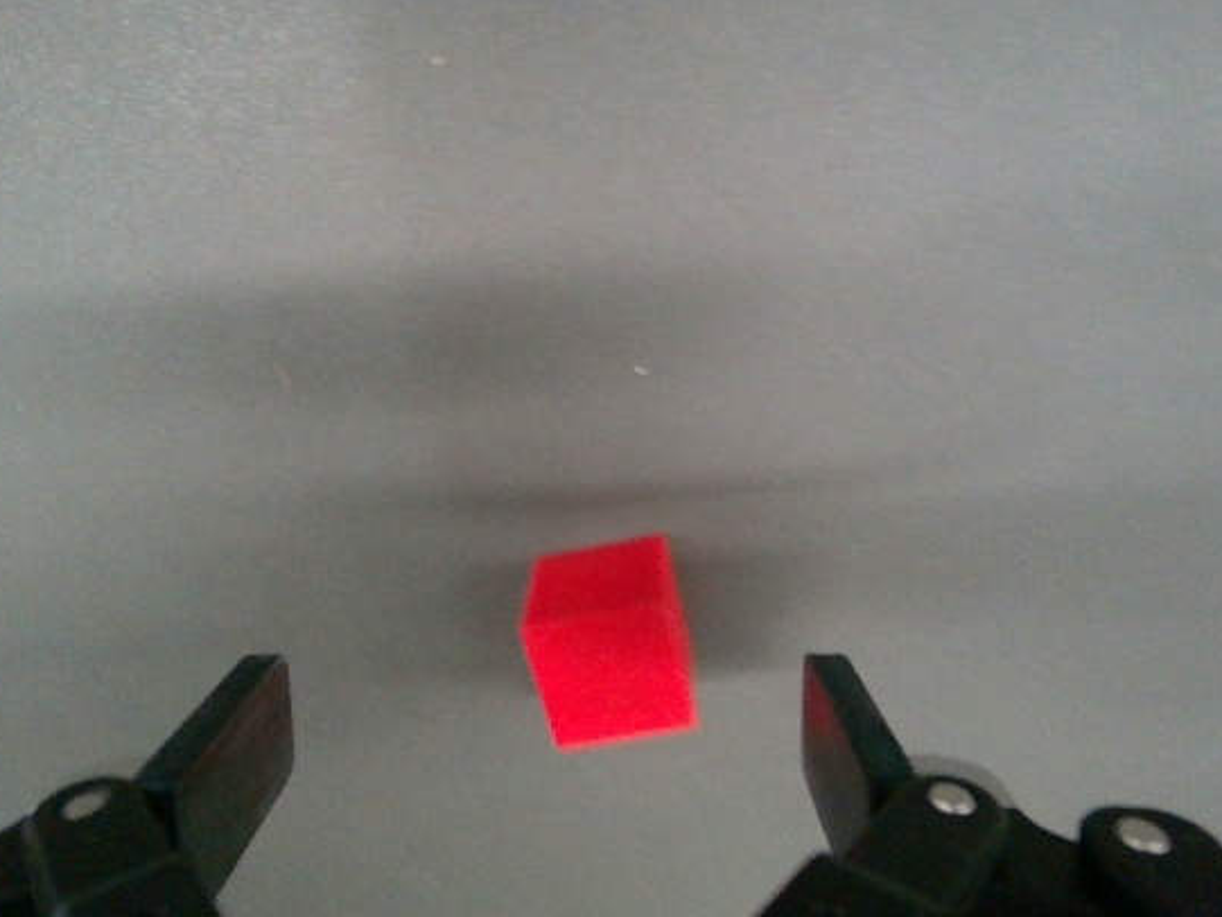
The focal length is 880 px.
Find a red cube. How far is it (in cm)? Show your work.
Pixel: (604, 622)
Endpoints: (587, 550), (624, 738)
Apparent size = sqrt((624 - 587)**2 + (738 - 550)**2) = 192 px
True size ~ 4.6 cm
Distance = focal length * true size / apparent size = 880 * 4.6 / 192 = 21.1 cm
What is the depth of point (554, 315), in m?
0.213
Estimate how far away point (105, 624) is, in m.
0.243
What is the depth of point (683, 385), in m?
0.217
